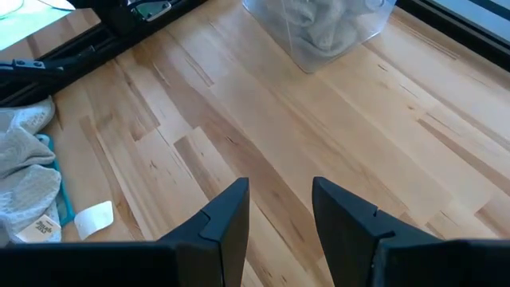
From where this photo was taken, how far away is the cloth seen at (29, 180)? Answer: The camera is 316 millimeters from the cloth seen at (29, 180).
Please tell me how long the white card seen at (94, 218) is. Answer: I'd guess 49 millimeters.
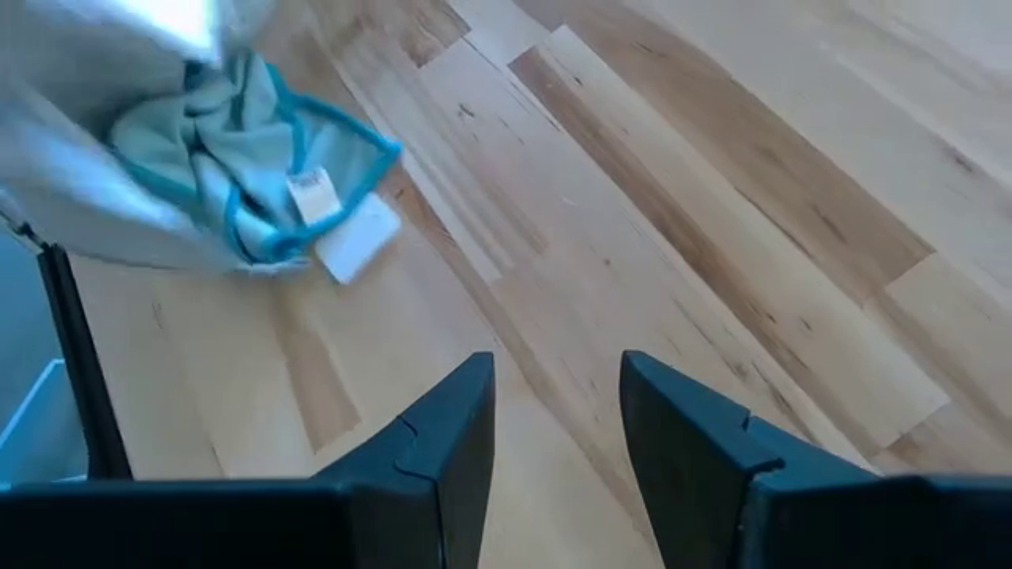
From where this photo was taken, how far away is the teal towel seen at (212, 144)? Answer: The camera is 301 millimeters from the teal towel seen at (212, 144).
